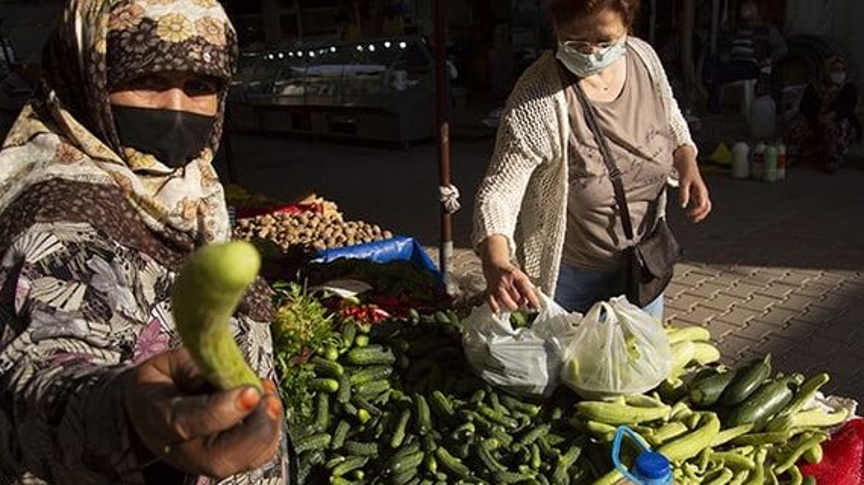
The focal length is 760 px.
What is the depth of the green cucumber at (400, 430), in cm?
254.3
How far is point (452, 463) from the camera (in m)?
2.44
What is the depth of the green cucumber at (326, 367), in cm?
275.4
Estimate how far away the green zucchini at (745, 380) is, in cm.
273.8
